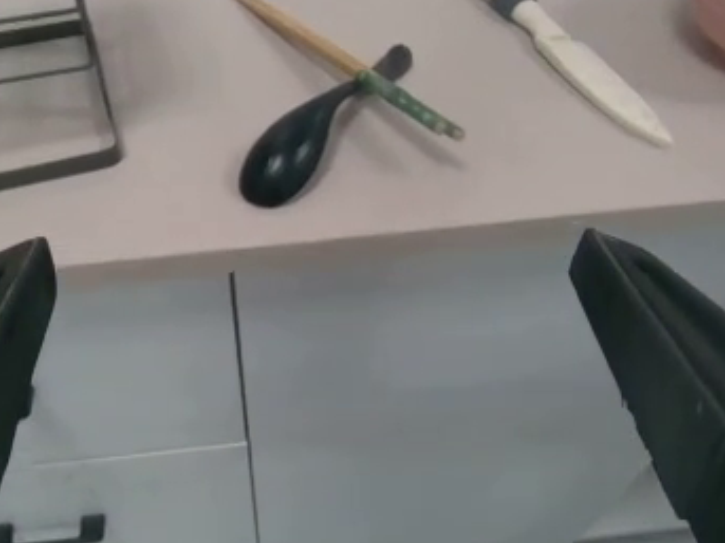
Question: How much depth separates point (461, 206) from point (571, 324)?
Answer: 109 millimeters

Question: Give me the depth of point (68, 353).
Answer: 398 millimeters

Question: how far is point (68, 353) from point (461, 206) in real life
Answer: 244 millimeters

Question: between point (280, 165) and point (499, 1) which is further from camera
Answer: point (499, 1)

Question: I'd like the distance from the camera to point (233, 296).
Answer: 388 millimeters

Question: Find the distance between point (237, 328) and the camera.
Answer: 413 millimeters

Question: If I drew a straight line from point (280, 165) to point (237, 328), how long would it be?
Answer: 111 millimeters

